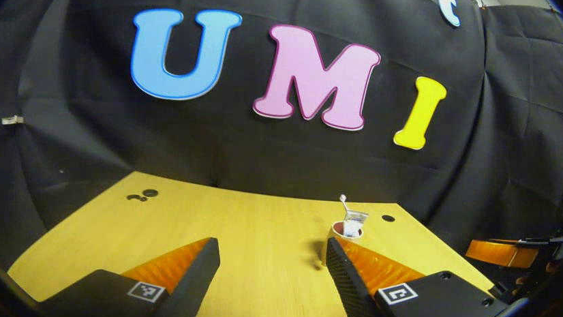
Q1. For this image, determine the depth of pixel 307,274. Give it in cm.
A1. 41 centimeters

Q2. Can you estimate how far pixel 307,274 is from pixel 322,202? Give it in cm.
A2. 38 centimeters

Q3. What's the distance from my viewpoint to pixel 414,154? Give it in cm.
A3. 71 centimeters

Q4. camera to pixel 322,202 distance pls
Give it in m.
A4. 0.77 meters

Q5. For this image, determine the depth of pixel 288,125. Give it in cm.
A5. 64 centimeters

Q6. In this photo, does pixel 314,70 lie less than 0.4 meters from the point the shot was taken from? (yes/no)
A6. no

